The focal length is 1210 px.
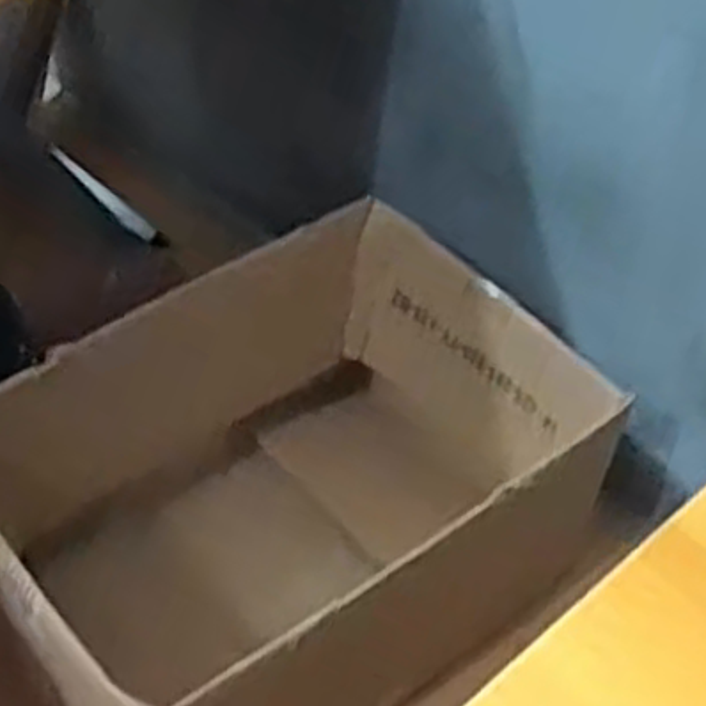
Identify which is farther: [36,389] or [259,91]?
[259,91]

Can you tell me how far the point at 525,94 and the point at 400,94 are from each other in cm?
13.3

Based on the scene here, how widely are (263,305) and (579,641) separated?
59.2 centimetres

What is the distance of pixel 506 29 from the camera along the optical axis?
2.933 feet

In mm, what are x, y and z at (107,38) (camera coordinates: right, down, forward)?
(-265, -338, 1312)

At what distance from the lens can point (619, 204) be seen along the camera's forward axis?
0.883 m

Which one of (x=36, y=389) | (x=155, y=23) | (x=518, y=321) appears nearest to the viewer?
(x=36, y=389)

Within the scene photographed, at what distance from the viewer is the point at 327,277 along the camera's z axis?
0.994 meters

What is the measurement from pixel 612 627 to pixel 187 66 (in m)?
1.018

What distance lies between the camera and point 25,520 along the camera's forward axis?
0.871 metres

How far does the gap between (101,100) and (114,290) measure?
0.360 metres

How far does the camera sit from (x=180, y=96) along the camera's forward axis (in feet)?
4.341

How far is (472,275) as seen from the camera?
3.078ft

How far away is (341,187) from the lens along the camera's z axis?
1060 millimetres

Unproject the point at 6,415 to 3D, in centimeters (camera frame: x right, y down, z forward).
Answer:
(-24.0, 4.3, 82.7)

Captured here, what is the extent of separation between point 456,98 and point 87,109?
1.799ft

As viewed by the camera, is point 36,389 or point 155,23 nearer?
point 36,389

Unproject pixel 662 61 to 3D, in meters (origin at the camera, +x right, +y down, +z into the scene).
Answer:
(0.203, -0.191, 0.821)

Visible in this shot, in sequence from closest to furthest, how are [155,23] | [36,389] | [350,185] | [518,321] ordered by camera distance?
[36,389] → [518,321] → [350,185] → [155,23]

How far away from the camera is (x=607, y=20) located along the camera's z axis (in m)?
0.838

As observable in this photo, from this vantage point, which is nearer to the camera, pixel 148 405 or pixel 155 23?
pixel 148 405

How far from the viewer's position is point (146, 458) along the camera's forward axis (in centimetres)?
93.6

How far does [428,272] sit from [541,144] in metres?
0.129
